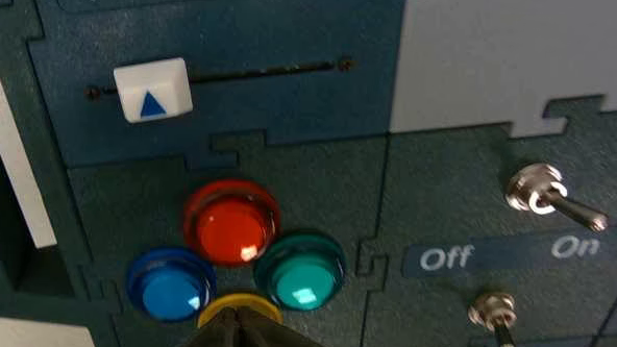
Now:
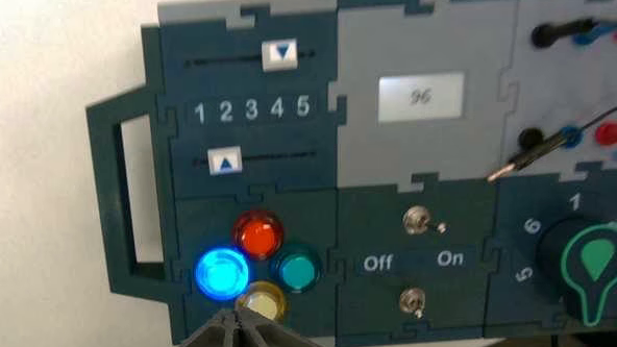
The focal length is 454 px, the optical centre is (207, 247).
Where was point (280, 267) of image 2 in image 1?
[273, 272]
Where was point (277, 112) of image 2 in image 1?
out of view
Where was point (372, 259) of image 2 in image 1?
[436, 254]
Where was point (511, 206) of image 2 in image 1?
out of view
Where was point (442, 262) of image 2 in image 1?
[560, 252]
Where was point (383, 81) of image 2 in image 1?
out of view
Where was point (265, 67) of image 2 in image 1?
out of view
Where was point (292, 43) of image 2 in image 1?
out of view
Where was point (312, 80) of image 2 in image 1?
out of view
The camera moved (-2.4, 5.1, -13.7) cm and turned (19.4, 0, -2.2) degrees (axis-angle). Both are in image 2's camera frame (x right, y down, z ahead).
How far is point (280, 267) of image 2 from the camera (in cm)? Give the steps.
Match in image 1: (273, 272)
Lens distortion: small
With the camera's turn undone = (273, 272) rotated by (-19.4, 0, 2.2) degrees = (274, 438)
Disparity in y = 438 − 267 = 171 px
Pixels from centre = 438 − 247 = 191 px
Depth = (focal length × move down − pixels from centre × move ahead) ÷ disparity = (454 × 5.1 − 191 × (-13.7)) ÷ 171 = (2315.4 − (-2616.7)) ÷ 171 = 4932.1 ÷ 171 = 28.8 cm
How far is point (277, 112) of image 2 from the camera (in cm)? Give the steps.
Match in image 1: out of view, so can't triangulate
Depth ≈ 26.3 cm
